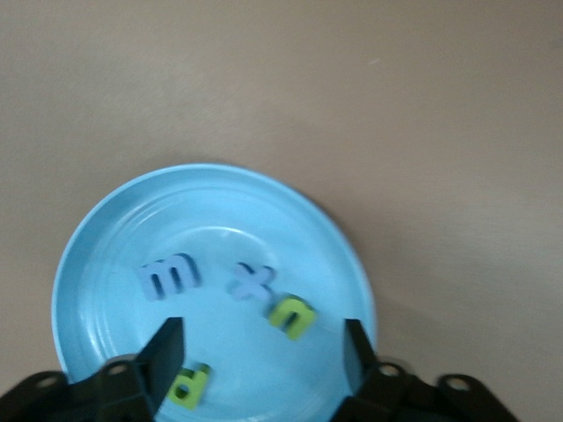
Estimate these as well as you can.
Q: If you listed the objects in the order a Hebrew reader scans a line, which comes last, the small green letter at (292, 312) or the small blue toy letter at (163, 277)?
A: The small blue toy letter
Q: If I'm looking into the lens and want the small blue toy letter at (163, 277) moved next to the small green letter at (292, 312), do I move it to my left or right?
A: Left
